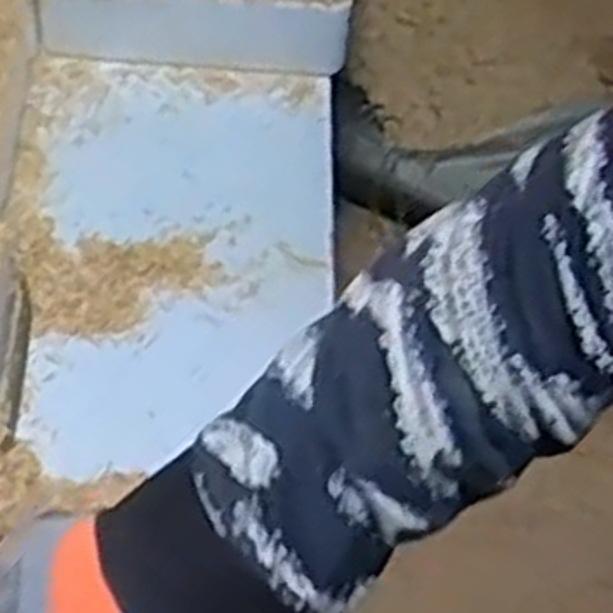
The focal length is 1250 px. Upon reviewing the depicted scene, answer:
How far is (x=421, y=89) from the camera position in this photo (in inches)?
67.34

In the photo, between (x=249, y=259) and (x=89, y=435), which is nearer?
(x=89, y=435)

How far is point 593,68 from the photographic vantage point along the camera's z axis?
173.4 cm

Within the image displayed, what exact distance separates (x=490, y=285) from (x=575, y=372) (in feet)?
0.131

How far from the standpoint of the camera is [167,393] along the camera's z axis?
84.1 cm

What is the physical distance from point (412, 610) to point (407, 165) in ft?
1.914

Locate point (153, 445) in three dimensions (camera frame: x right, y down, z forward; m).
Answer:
(-0.101, 0.092, 0.822)

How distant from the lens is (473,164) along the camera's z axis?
1.671 meters

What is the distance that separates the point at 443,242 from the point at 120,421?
44.1 cm

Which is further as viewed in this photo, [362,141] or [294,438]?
[362,141]

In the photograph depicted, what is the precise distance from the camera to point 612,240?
1.314 ft

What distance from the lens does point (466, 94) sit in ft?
5.604

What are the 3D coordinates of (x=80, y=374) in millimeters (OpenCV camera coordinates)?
(-155, 46, 849)

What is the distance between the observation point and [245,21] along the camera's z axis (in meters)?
0.965

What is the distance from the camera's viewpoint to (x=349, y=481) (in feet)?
1.360

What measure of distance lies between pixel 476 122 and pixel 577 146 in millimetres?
1316

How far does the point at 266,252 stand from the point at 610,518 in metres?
0.911

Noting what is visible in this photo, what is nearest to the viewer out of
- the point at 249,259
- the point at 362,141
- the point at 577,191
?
the point at 577,191

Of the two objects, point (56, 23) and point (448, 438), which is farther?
point (56, 23)

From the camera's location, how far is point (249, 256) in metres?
0.915

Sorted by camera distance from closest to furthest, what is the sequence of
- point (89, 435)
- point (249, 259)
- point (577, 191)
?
point (577, 191), point (89, 435), point (249, 259)

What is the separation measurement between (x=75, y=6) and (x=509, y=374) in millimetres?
650

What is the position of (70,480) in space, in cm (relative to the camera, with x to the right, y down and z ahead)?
(-15.2, 11.2, 79.5)
